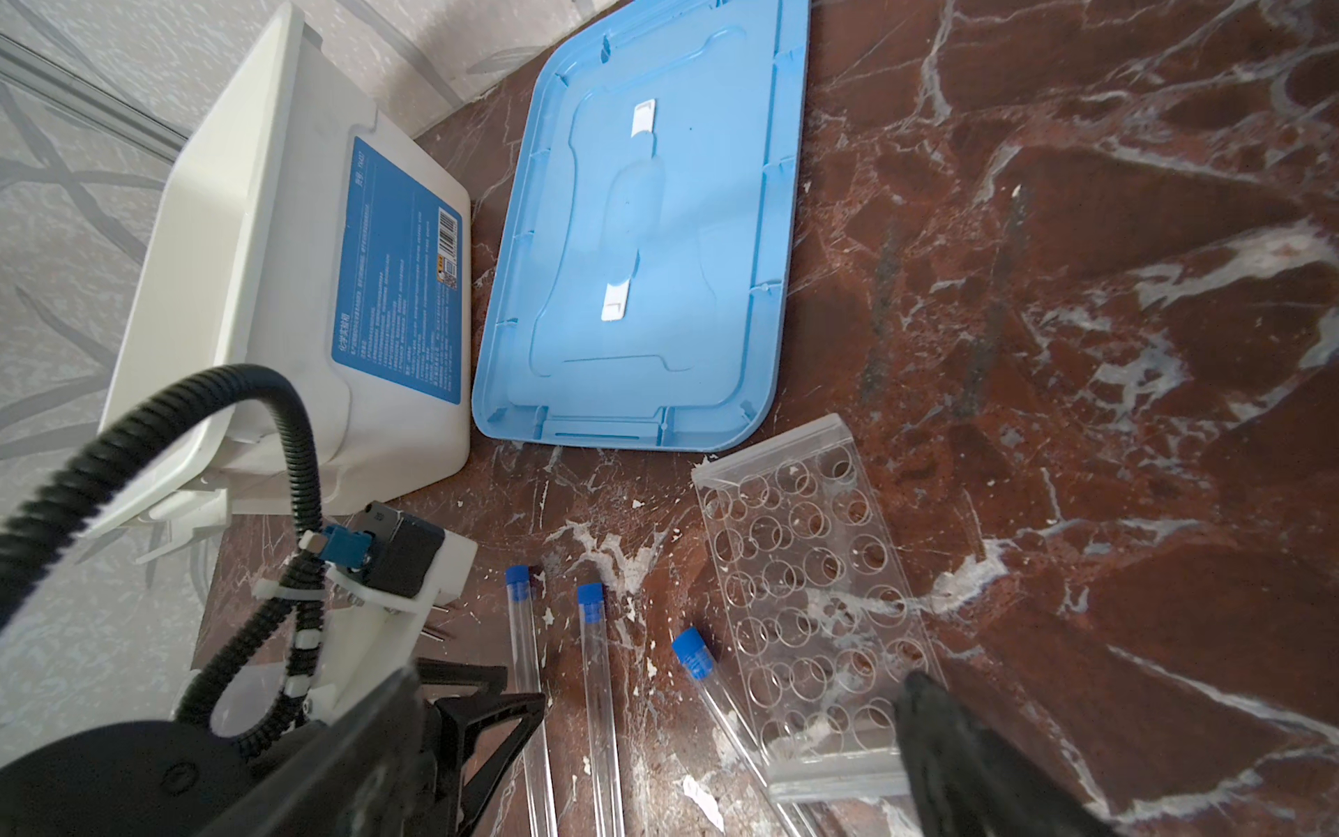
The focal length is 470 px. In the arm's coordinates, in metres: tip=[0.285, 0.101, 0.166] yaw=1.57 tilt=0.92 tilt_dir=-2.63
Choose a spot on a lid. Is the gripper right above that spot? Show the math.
Lid: pixel (630, 353)
Going straight down, the gripper lands at: (826, 625)
Error right in the image ≈ -0.109 m
Error up in the image ≈ 0.155 m
Image right, in the arm's axes = (cos(yaw), sin(yaw)) = (cos(1.57), sin(1.57)) = (0.001, 1.000)
Image up, in the arm's axes = (-sin(yaw), cos(yaw)) = (-1.000, 0.001)
Move = error right × image right + error up × image up = -0.109 × (0.001, 1.000) + 0.155 × (-1.000, 0.001) = (-0.155, -0.109) m
Goal = tip + move = (0.285, 0.101) + (-0.155, -0.109) = (0.130, -0.008) m
Length of the move = √((-0.155)² + (-0.109)²) = 0.189 m
Lined up (within 0.02 m)? 0.189 ≥ 0.02, so no
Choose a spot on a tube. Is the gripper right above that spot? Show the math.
Tube: pixel (518, 577)
Going straight down, the gripper lands at: (826, 625)
Error right in the image ≈ -0.197 m
Error up in the image ≈ 0.022 m
Image right, in the arm's axes = (cos(yaw), sin(yaw)) = (cos(1.57), sin(1.57)) = (0.001, 1.000)
Image up, in the arm's axes = (-sin(yaw), cos(yaw)) = (-1.000, 0.001)
Move = error right × image right + error up × image up = -0.197 × (0.001, 1.000) + 0.022 × (-1.000, 0.001) = (-0.022, -0.197) m
Goal = tip + move = (0.285, 0.101) + (-0.022, -0.197) = (0.263, -0.096) m
Length of the move = √((-0.022)² + (-0.197)²) = 0.198 m
Lined up (within 0.02 m)? 0.198 ≥ 0.02, so no
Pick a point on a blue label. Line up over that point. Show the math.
Blue label: pixel (397, 303)
Going straight down, the gripper lands at: (826, 625)
Error right in the image ≈ -0.270 m
Error up in the image ≈ 0.205 m
Image right, in the arm's axes = (cos(yaw), sin(yaw)) = (cos(1.57), sin(1.57)) = (0.001, 1.000)
Image up, in the arm's axes = (-sin(yaw), cos(yaw)) = (-1.000, 0.001)
Move = error right × image right + error up × image up = -0.270 × (0.001, 1.000) + 0.205 × (-1.000, 0.001) = (-0.205, -0.270) m
Goal = tip + move = (0.285, 0.101) + (-0.205, -0.270) = (0.080, -0.169) m
Length of the move = √((-0.205)² + (-0.270)²) = 0.339 m
Lined up before moving (within 0.02 m)? 0.339 ≥ 0.02, so no
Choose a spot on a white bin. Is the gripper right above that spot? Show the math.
White bin: pixel (309, 213)
Going straight down, the gripper lands at: (826, 625)
Error right in the image ≈ -0.267 m
Error up in the image ≈ 0.234 m
Image right, in the arm's axes = (cos(yaw), sin(yaw)) = (cos(1.57), sin(1.57)) = (0.001, 1.000)
Image up, in the arm's axes = (-sin(yaw), cos(yaw)) = (-1.000, 0.001)
Move = error right × image right + error up × image up = -0.267 × (0.001, 1.000) + 0.234 × (-1.000, 0.001) = (-0.234, -0.267) m
Goal = tip + move = (0.285, 0.101) + (-0.234, -0.267) = (0.051, -0.166) m
Length of the move = √((-0.234)² + (-0.267)²) = 0.355 m
Lined up (within 0.02 m)? 0.355 ≥ 0.02, so no
